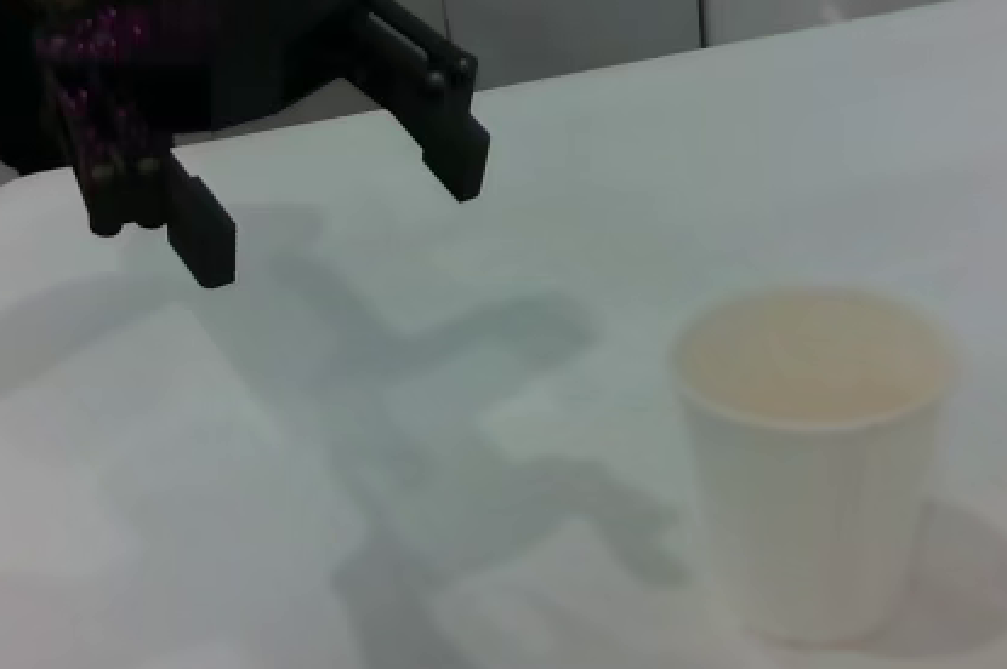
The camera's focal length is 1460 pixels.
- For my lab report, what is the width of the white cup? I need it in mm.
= 62
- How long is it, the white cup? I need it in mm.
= 102
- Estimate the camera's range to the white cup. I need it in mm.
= 424
